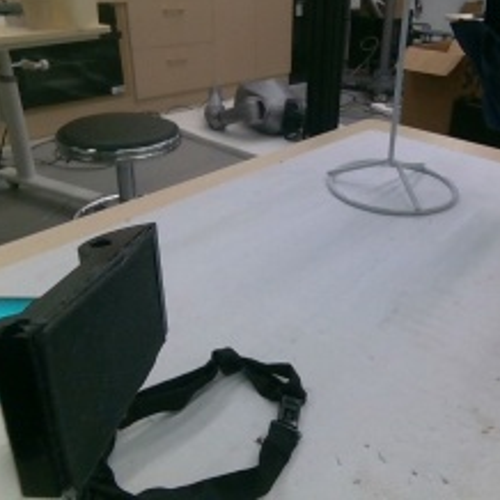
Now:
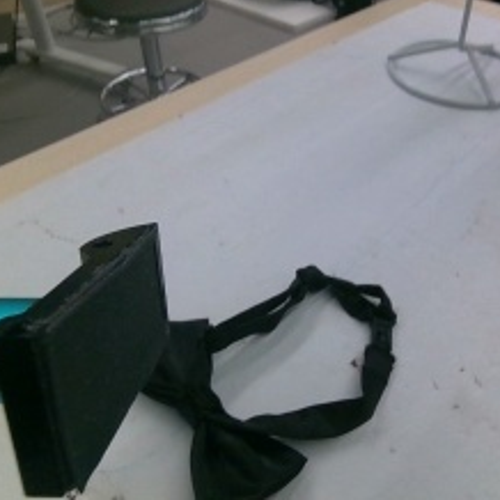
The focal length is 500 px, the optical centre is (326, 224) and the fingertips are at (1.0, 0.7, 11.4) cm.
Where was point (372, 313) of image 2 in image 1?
[281, 391]
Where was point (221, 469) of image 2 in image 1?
out of view
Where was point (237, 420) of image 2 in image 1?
[128, 494]
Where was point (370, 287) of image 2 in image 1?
[281, 366]
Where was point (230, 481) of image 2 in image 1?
out of view
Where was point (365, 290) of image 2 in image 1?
[277, 369]
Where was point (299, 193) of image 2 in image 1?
[228, 286]
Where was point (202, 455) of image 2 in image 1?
out of view
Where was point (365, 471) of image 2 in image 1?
out of view
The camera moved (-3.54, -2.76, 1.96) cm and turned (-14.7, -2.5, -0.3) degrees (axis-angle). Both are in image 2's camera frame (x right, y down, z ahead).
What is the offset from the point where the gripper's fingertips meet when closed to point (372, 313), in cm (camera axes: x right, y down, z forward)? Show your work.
Same point in image 1: (281, 391)
Lens distortion: small
With the camera's turn undone = (281, 391) rotated by (14.7, 2.5, 0.3) degrees = (304, 256)
Shift in x = 304 − 372 = -68 px
Pixels from centre = 304 − 326 = -22 px
Depth = (focal length × move right − pixels from centre × move ahead) ÷ shift = (500 × (-3.54) − (-22) × 1.96) ÷ (-68) = (-1770 − (-43.12)) ÷ (-68) = -1726.88 ÷ (-68) = 25.4 cm
Right of the camera = (x − centre x) × depth ÷ focal length = (372 − 326) × 25.4 ÷ 500 = 2.3 cm
Down from the camera = (y − centre y) × depth ÷ focal length = (313 − 224) × 25.4 ÷ 500 = 4.5 cm
Offset = (right, down, depth) − fingertips = (2.3, 4.5, 25.4) − (1.0, 0.7, 11.4) = (1.3, 3.8, 14.0) cm
Is that point where the fingertips would close? no
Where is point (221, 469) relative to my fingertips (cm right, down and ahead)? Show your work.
Same point in image 1: out of view, so can't triangulate
Estimated depth ≈ 18.9 cm
Right of the camera = (x − centre x) × depth ÷ focal length = (221 − 326) × 18.9 ÷ 500 = -4.0 cm
Down from the camera = (y − centre y) × depth ÷ focal length = (469 − 224) × 18.9 ÷ 500 = 9.3 cm
Offset = (right, down, depth) − fingertips = (-4.0, 9.3, 18.9) − (1.0, 0.7, 11.4) = (-5.0, 8.6, 7.5) cm
Is that point where the fingertips would close? no
